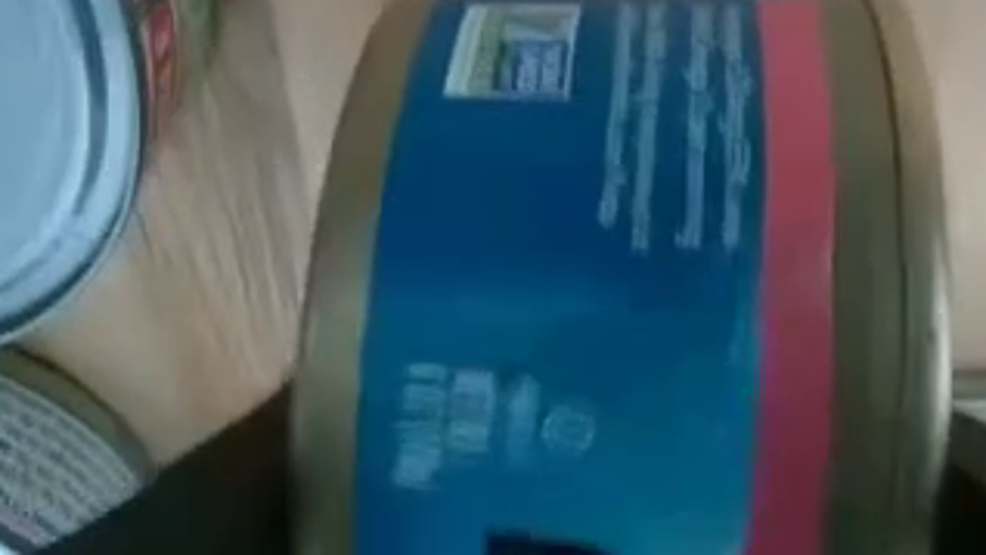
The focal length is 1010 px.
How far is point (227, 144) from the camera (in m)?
0.14
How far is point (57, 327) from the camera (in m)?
0.16
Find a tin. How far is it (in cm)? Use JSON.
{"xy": [621, 382], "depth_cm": 6.6}
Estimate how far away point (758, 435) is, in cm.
6.5
